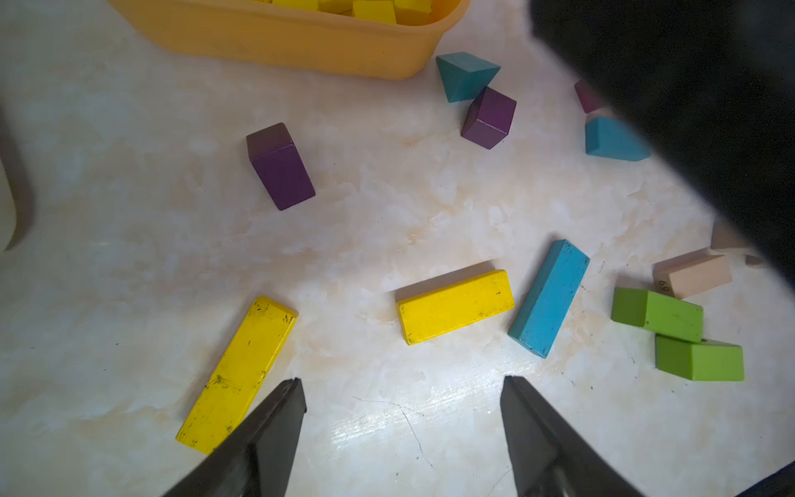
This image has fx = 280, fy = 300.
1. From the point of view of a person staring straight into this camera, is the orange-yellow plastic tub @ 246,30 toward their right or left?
right
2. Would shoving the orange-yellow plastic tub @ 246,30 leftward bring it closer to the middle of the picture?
no
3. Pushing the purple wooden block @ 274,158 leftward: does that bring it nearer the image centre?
no
